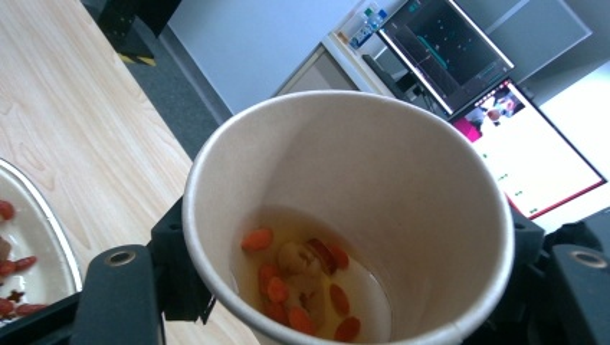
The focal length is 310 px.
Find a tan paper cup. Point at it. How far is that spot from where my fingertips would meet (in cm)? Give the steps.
Where the fingertips would meet: pixel (328, 190), depth ≈ 11.2 cm
Tan paper cup: pixel (340, 160), depth ≈ 11.3 cm
Ahead = object depth - fingertip depth = 11.3 - 11.2 = 0.1 cm
Right of the fingertips ≈ 0.4 cm
Down from the fingertips ≈ -1.1 cm
Total distance = √(ahead² + right² + down²) = √(0.1² + 0.4² + (-1.1)²) = 1.2 cm
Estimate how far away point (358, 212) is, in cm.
12.6
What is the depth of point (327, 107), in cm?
9.7
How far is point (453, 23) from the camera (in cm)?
151.6
